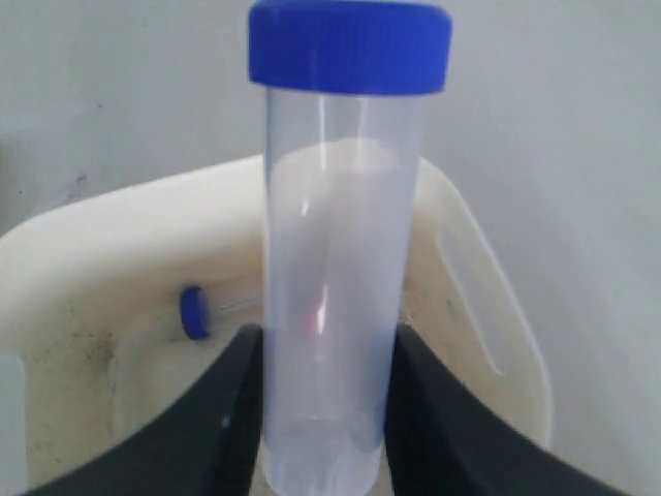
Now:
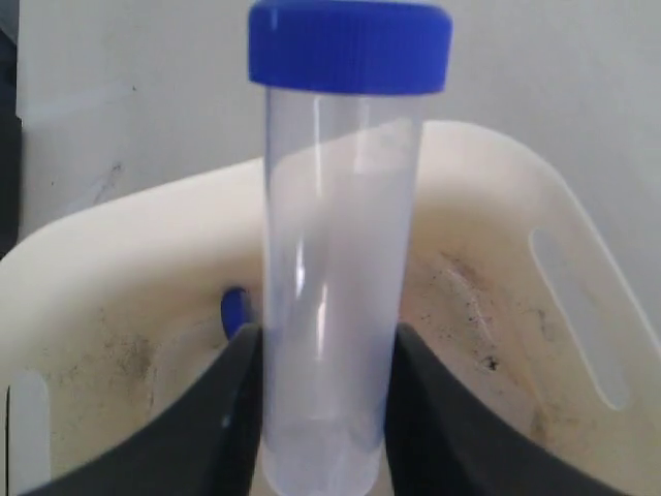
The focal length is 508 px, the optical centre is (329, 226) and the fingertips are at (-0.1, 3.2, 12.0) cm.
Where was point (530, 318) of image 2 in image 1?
[441, 308]
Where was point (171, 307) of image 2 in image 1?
[134, 303]
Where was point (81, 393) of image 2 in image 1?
[52, 375]
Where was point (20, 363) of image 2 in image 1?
[1, 342]
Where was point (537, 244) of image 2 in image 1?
[442, 242]
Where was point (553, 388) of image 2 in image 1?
[460, 366]
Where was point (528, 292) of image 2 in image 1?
[439, 286]
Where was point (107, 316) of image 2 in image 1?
[78, 308]
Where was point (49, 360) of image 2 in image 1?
[25, 343]
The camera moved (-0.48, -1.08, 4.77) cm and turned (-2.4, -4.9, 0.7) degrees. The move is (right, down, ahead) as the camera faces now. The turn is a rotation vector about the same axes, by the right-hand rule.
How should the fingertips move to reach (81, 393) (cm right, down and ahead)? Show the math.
Same point in image 1: (52, 375)
Lens distortion: small
With the camera's turn undone = (52, 375) rotated by (2.4, 4.9, -0.7) degrees = (110, 350)
Disparity in y = 350 - 393 = -43 px
Pixels from centre = 350 - 226 = 124 px
Depth = (focal length * move down - pixels from centre * move ahead) / disparity = (508 * (-1.08) - 124 * 4.77) / (-43) = (-548.64 - 591.48) / (-43) = -1140.12 / (-43) = 26.5 cm
Right of the camera ≈ -12.8 cm
Down from the camera ≈ 8.6 cm
Offset = (right, down, depth) - fingertips = (-12.8, 8.6, 26.5) - (-0.1, 3.2, 12.0) = (-12.7, 5.4, 14.5) cm
Would closing now pinch that exact spot? no
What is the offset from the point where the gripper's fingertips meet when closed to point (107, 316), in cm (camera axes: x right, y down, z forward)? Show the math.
Same point in image 1: (78, 308)
Lens distortion: small
With the camera's turn undone = (78, 308) rotated by (2.4, 4.9, -0.7) degrees = (132, 286)
Disparity in y = 286 - 316 = -30 px
Pixels from centre = 286 - 226 = 60 px
Depth = (focal length * move down - pixels from centre * move ahead) / disparity = (508 * (-1.08) - 60 * 4.77) / (-30) = (-548.64 - 286.2) / (-30) = -834.84 / (-30) = 27.8 cm
Right of the camera ≈ -12.0 cm
Down from the camera ≈ 4.9 cm
Offset = (right, down, depth) - fingertips = (-12.0, 4.9, 27.8) - (-0.1, 3.2, 12.0) = (-11.9, 1.7, 15.8) cm
Would closing now pinch that exact spot? no
